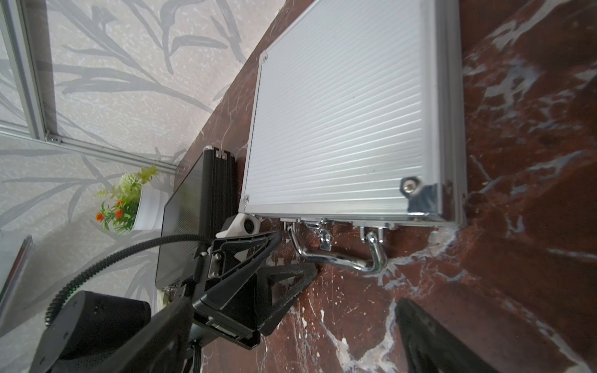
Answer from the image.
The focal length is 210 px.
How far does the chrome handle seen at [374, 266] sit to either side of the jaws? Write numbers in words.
Three inches right
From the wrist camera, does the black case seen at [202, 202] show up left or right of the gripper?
Left
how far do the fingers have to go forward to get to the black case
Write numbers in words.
Nine inches
